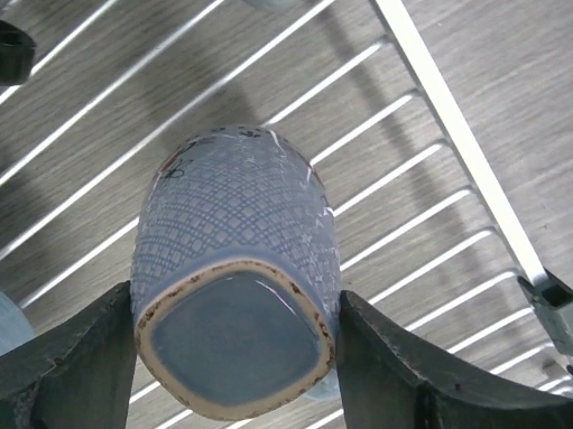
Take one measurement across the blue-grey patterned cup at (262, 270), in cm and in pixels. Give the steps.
Physical span ≈ 5.5 cm
Endpoints: (130, 279), (338, 266)
Span in pixels = √((338 − 130)² + (279 − 266)²) = 208 px
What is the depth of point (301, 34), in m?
0.221
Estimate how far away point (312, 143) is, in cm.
24.0
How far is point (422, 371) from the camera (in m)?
0.082
